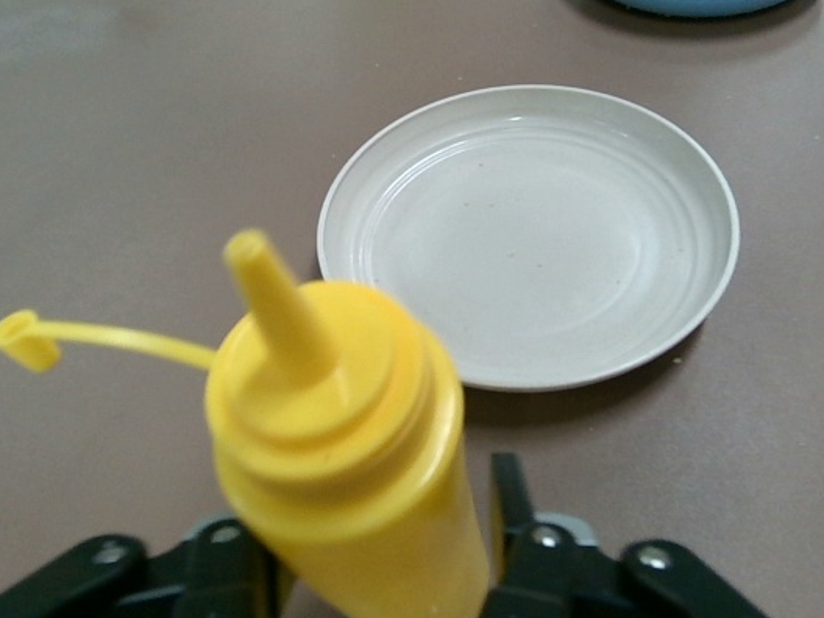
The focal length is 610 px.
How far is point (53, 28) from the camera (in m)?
0.51
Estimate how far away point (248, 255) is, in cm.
8.9
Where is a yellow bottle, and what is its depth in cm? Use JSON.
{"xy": [336, 394], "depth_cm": 10.0}
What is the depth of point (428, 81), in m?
0.41
